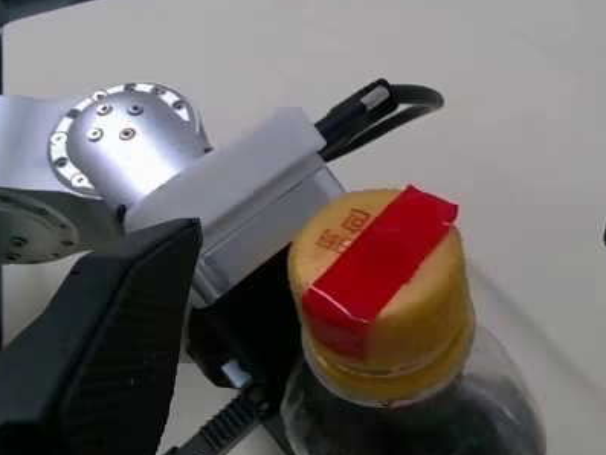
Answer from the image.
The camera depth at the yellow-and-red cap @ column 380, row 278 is 98 mm.
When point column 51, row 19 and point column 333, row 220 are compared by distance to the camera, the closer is point column 333, row 220.
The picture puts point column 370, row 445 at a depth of 123 mm.
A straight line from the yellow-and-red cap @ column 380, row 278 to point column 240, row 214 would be 53 mm long.
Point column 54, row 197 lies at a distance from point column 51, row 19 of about 486 mm.
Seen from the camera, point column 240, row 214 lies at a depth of 142 mm.
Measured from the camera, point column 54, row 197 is 222 mm away.
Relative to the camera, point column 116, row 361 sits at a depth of 72 mm.
